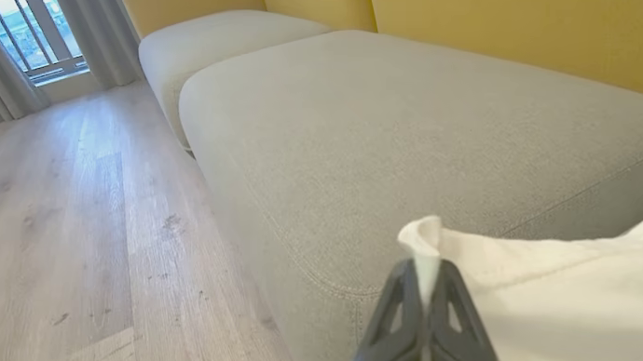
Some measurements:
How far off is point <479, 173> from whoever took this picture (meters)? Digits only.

0.466

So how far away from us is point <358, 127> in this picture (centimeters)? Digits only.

63.4

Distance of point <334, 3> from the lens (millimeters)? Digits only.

1608

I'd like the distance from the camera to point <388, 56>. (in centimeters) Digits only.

97.0

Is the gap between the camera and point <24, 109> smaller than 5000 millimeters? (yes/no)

yes

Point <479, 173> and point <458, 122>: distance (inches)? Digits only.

4.9

